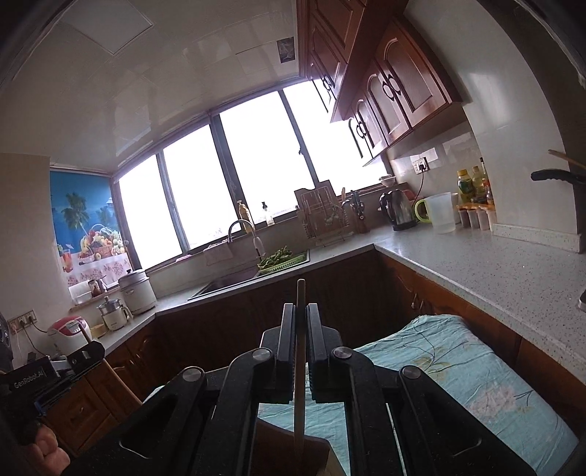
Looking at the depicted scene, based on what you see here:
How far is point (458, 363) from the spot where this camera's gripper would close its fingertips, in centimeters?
30.8

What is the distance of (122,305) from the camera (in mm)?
1092

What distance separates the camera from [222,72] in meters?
1.136

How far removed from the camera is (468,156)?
31.20 inches

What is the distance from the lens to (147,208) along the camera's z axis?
1.723 metres

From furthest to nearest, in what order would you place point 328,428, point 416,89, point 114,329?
point 114,329
point 416,89
point 328,428

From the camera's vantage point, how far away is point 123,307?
1.088 meters

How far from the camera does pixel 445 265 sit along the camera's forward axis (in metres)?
0.497

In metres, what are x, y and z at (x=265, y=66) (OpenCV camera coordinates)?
(-0.234, -1.352, 1.228)

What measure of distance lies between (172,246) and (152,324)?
85.5 cm

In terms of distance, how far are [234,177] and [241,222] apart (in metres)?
0.392

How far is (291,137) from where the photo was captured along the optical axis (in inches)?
66.63

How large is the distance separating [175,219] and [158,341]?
41.52 inches

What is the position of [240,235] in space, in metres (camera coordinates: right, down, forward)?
(-0.440, -0.123, 1.709)

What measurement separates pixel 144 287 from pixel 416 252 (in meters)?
1.592

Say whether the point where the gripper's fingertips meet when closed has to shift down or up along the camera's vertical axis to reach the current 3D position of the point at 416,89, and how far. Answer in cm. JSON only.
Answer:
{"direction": "up", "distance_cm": 67.5}

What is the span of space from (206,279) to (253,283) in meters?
0.771

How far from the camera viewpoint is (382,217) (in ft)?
5.157

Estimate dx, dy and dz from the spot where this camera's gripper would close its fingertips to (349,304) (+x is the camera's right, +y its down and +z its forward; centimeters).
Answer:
(28.4, 25.7, 105.7)

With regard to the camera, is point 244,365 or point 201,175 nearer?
point 244,365

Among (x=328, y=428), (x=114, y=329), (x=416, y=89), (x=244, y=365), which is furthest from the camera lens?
(x=114, y=329)

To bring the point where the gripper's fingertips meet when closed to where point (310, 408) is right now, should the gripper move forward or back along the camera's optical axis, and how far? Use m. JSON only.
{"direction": "forward", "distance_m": 0.163}

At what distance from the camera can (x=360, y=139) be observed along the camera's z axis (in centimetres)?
148.5

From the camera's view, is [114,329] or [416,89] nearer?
[416,89]

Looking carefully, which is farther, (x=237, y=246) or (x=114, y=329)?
(x=237, y=246)

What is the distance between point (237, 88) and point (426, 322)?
6.309ft

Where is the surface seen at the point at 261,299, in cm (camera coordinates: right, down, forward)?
(-19.5, 26.7, 121.0)
